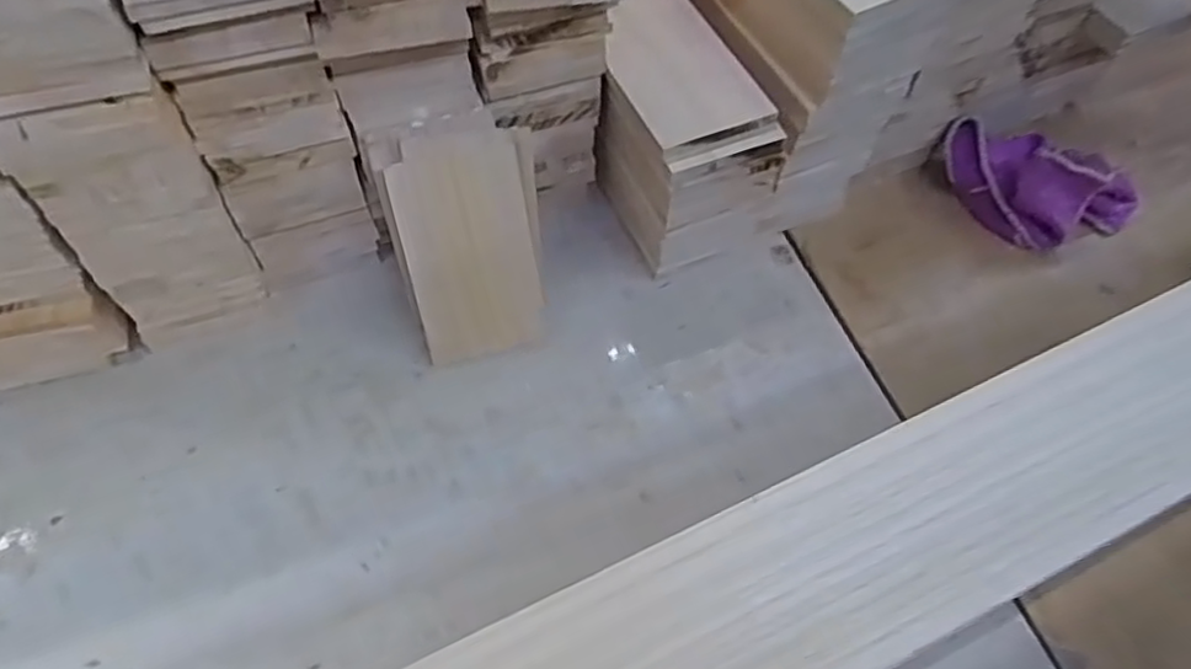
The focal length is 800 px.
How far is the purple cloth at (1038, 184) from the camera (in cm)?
56.6
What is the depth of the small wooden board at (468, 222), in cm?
48.2
